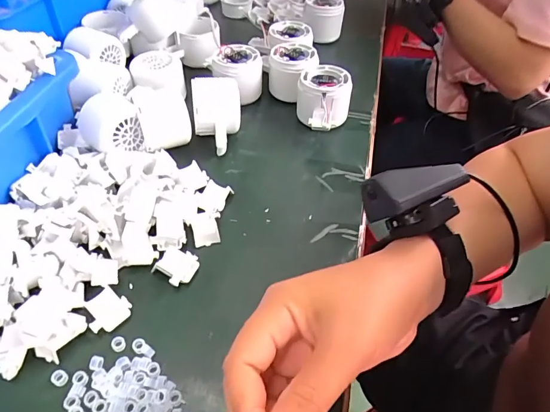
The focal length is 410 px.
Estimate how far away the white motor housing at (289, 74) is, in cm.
50.3
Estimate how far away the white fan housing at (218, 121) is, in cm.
42.9
